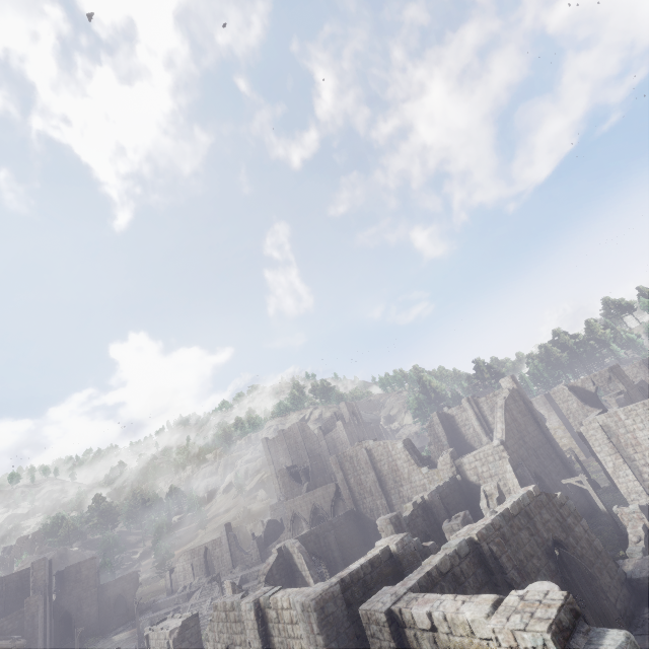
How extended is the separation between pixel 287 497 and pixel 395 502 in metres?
29.6

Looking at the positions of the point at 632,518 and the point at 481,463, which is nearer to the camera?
the point at 632,518

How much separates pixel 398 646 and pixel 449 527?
36.6ft

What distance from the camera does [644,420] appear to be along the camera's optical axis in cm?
2156

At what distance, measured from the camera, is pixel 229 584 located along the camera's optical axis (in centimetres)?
2639

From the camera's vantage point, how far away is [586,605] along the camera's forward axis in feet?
42.4

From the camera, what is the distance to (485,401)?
3584 centimetres

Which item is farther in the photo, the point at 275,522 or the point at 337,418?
the point at 337,418

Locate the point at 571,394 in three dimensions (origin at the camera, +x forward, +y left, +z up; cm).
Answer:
(3591, -2732, -780)

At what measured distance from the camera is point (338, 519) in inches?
1382

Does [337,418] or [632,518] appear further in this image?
[337,418]

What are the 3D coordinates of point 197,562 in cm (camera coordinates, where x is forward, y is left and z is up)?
(5066, 1987, -3712)

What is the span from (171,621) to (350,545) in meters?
17.1

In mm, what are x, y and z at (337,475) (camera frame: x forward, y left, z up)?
(38969, -1522, -18084)

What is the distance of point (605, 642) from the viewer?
565 cm

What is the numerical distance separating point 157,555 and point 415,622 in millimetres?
76260

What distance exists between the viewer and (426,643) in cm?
820

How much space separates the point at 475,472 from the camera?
89.7 feet

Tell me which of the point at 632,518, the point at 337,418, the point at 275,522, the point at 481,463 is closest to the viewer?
the point at 632,518

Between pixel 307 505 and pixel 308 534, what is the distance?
10.4m

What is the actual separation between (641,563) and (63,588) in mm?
72640

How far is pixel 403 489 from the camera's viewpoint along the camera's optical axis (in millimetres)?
32531

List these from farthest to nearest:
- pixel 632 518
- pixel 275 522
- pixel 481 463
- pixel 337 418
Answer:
1. pixel 337 418
2. pixel 275 522
3. pixel 481 463
4. pixel 632 518
